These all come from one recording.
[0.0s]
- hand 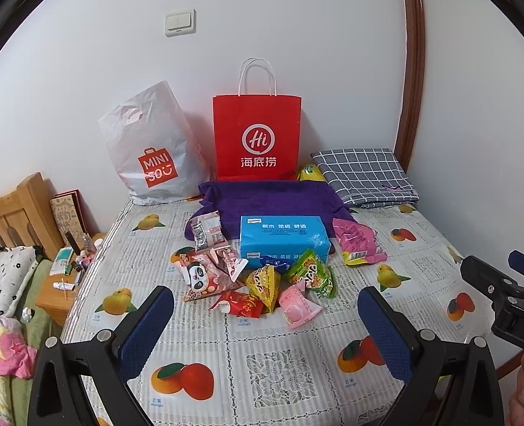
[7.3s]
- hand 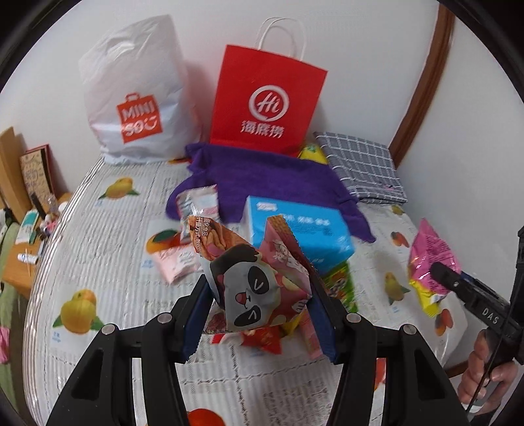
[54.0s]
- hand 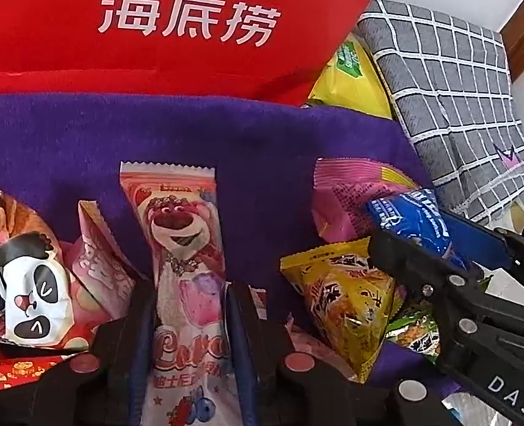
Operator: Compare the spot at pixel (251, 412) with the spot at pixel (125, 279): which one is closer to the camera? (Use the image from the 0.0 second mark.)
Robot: the spot at pixel (251, 412)
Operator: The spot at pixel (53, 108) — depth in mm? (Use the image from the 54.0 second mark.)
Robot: 176 mm
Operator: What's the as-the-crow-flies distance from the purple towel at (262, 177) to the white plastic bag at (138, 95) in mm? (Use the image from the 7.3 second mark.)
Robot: 316 mm
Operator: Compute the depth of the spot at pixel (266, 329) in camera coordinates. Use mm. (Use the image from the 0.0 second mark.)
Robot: 278 mm
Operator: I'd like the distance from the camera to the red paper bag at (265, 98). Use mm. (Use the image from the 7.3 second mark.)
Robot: 363 mm
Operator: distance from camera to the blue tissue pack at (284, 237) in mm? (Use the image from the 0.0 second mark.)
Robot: 367 mm
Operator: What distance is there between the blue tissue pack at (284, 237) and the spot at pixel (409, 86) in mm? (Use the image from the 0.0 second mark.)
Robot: 765 mm
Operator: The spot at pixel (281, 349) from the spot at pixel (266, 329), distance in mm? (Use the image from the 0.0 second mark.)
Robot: 37 mm
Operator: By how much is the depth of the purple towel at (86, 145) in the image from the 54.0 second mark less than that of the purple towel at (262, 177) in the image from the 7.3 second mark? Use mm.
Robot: 237 mm
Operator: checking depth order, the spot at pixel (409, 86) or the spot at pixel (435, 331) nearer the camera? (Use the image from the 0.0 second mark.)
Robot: the spot at pixel (435, 331)
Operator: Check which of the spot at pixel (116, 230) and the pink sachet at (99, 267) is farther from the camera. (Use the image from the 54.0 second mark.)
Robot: the spot at pixel (116, 230)
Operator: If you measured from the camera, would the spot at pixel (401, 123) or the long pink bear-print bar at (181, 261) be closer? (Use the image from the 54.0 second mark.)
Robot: the long pink bear-print bar at (181, 261)
